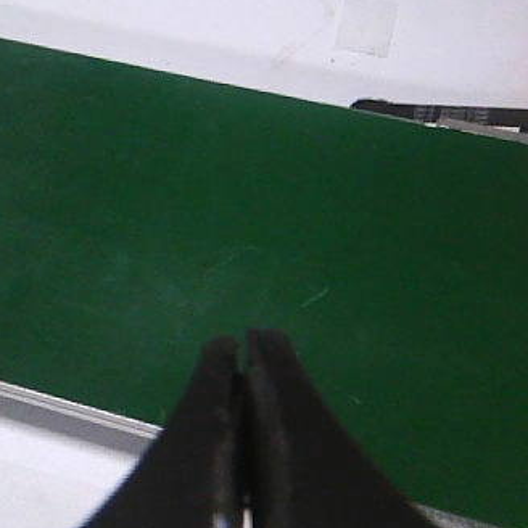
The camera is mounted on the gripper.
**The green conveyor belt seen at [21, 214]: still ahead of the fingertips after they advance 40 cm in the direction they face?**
no

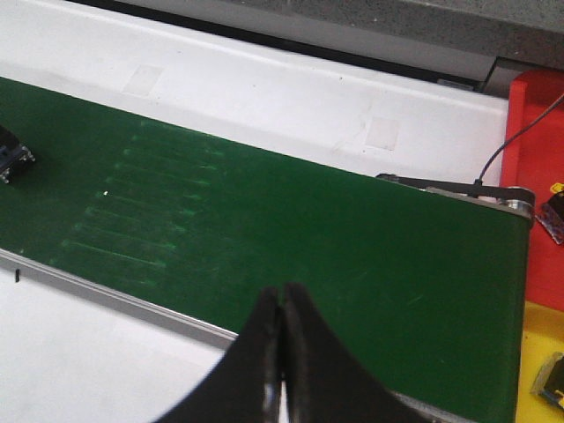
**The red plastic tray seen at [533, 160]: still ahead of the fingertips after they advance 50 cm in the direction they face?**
no

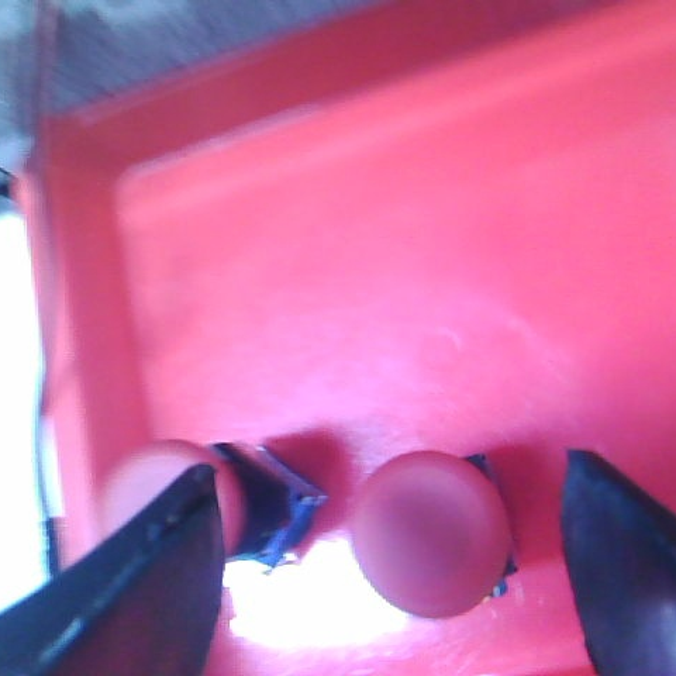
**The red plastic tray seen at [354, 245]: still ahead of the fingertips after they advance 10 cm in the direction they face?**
yes

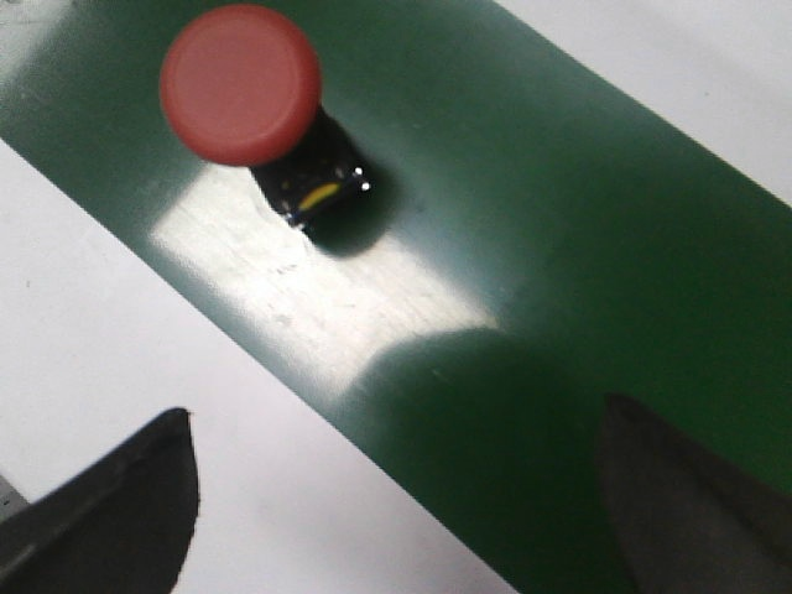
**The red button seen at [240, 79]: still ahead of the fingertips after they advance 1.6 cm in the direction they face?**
yes

